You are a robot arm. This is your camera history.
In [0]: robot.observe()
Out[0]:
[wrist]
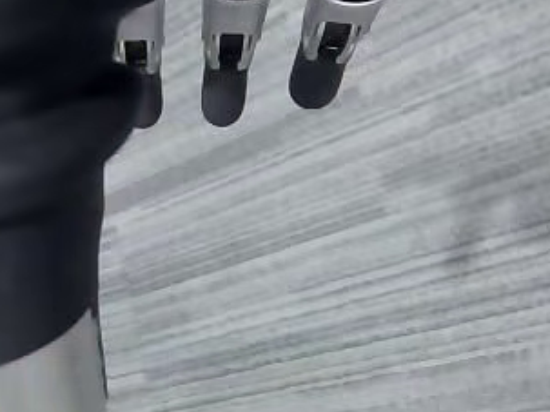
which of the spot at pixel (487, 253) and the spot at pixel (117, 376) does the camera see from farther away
I'd go with the spot at pixel (117, 376).

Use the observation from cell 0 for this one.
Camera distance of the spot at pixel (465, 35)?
I'd estimate 24.0 inches.

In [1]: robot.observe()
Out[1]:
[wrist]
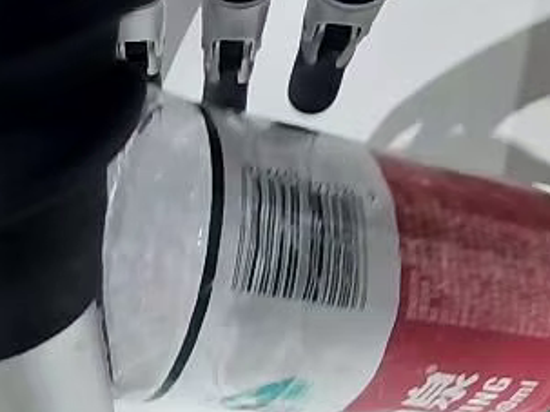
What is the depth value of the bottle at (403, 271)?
The camera is 4.1 inches from the bottle at (403, 271).

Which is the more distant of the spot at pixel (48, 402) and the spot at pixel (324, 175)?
the spot at pixel (324, 175)

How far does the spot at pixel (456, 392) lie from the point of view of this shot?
Its depth is about 4.5 inches.

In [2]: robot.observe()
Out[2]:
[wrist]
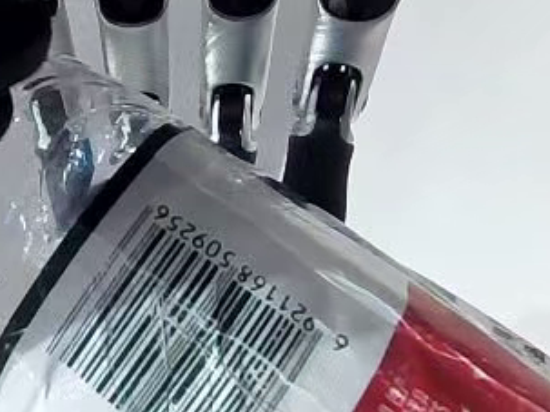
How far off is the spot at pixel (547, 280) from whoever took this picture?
About 9.5 inches from the camera.

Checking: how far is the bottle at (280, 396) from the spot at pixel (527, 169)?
roughly 8.4 inches

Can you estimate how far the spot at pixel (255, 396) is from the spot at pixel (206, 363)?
Looks like 0.3 inches.

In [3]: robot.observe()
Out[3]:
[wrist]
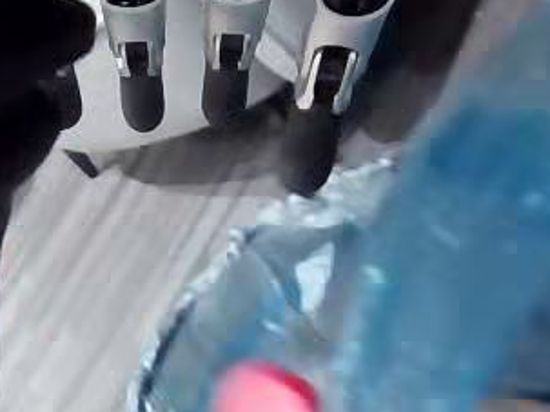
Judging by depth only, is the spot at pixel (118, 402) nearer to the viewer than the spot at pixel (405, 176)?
No

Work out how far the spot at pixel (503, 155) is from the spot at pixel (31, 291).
Around 35.1 inches, point to point.

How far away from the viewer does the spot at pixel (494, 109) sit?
Looks like 5.5 inches.

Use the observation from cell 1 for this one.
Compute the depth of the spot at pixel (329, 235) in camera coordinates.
The depth is 3.9 inches.

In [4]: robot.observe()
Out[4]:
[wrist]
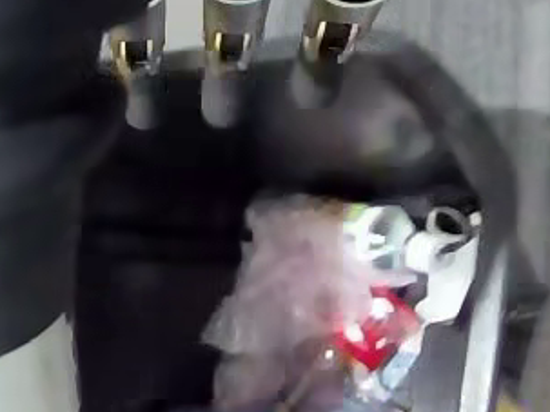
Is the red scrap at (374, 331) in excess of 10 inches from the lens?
Yes

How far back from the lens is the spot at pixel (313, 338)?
18.6 inches from the camera.

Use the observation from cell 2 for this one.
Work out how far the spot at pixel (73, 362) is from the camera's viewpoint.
3.1 inches.

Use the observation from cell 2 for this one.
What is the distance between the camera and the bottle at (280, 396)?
Close to 3.1 inches.

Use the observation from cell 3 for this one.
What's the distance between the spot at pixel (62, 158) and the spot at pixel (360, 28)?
The distance is about 42.7 inches.

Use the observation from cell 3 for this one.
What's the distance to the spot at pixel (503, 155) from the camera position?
Close to 5.3 inches.

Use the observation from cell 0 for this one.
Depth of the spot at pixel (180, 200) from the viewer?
Somewhere near 27.9 inches.

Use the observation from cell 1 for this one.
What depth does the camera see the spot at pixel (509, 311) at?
Its depth is about 4.5 inches.

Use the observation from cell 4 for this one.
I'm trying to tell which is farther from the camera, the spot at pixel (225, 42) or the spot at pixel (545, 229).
The spot at pixel (545, 229).

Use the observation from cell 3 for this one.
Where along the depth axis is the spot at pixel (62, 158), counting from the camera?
Estimated at 43.6 inches.

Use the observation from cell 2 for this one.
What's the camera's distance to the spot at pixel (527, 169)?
That's 10.3 inches.

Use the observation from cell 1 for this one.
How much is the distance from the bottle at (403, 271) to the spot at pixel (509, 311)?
Roughly 1.0 inches.

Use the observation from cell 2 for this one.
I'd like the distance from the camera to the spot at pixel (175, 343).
Looks like 3.1 inches.

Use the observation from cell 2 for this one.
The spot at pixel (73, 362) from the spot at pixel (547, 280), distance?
Roughly 8.3 inches.

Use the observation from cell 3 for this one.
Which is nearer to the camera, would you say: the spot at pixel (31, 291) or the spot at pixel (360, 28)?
Closer: the spot at pixel (360, 28)

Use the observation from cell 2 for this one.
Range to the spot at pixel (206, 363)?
Around 3.1 inches.

